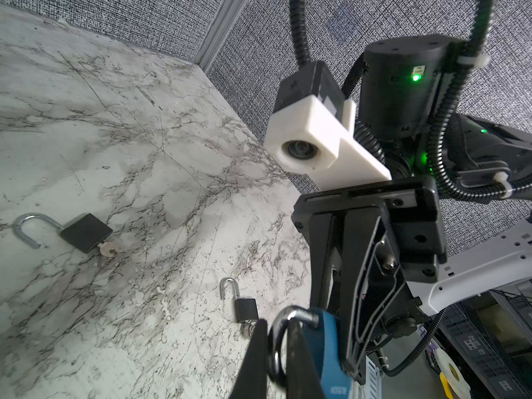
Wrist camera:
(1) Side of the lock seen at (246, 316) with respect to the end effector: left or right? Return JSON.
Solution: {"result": "left"}
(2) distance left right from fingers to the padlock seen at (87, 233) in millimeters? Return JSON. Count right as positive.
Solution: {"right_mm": -189}
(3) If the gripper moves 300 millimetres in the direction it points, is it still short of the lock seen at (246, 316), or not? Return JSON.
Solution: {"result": false}
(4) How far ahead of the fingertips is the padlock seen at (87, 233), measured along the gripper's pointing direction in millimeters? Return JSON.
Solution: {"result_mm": 132}
